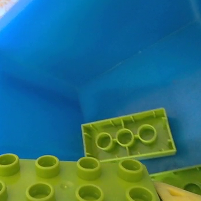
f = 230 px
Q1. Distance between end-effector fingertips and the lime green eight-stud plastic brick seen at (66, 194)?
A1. About 2.1 cm from the lime green eight-stud plastic brick seen at (66, 194).

